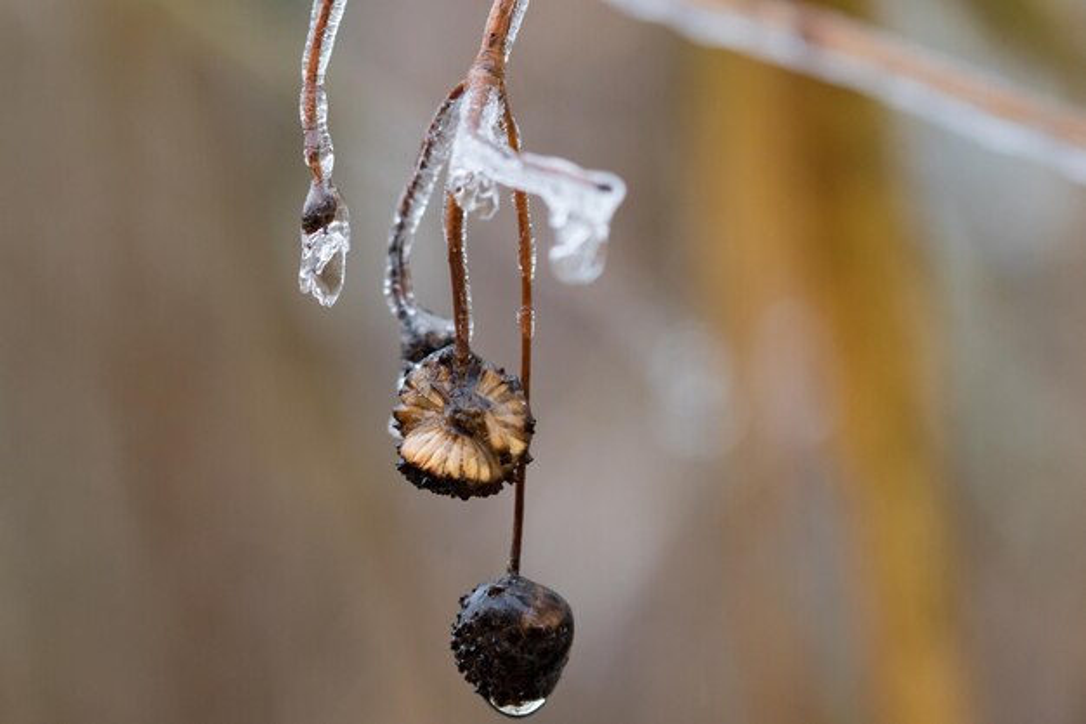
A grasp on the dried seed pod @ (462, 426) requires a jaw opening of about 13 millimeters.
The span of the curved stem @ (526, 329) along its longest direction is 48 millimeters.
